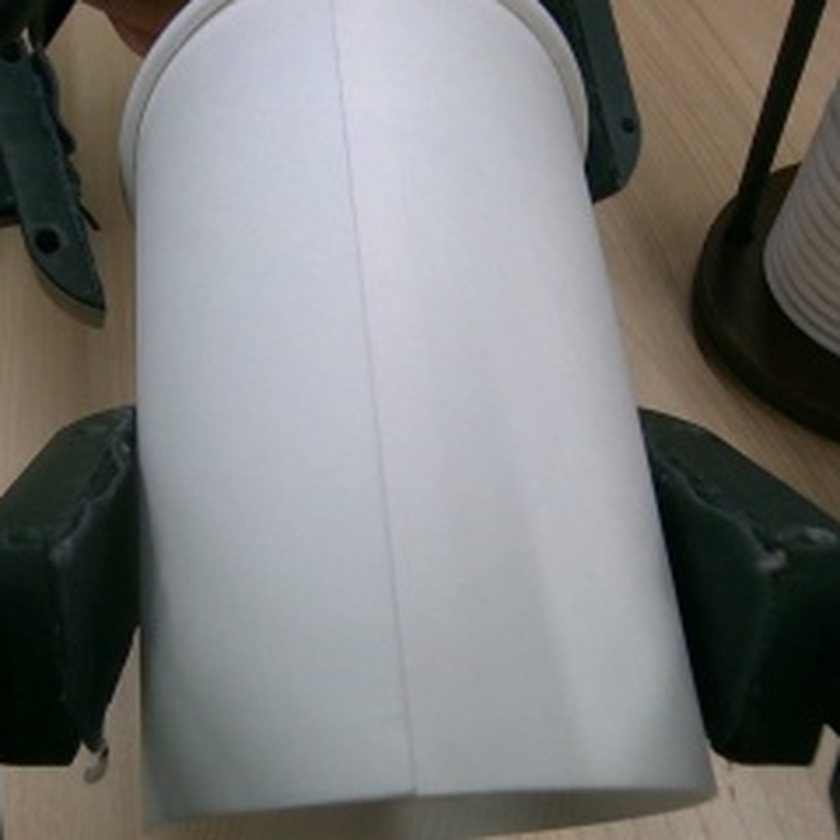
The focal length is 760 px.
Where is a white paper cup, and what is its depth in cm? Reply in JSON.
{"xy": [397, 435], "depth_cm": 6.7}
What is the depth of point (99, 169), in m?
0.320
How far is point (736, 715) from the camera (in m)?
0.068
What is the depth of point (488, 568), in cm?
6.3
